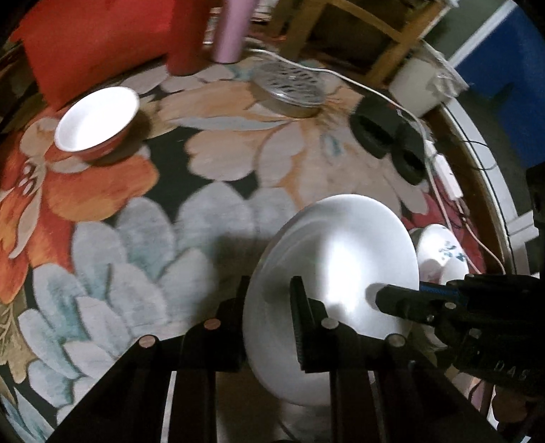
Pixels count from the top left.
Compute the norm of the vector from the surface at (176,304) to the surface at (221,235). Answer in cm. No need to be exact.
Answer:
8 centimeters
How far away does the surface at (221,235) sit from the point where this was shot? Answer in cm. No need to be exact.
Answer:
22 centimeters
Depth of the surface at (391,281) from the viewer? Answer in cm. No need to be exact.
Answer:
12 centimeters
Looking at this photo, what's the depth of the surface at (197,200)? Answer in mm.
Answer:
221 millimeters
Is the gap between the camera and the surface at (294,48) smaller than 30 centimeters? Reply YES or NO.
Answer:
NO
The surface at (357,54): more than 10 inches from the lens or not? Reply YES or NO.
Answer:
YES
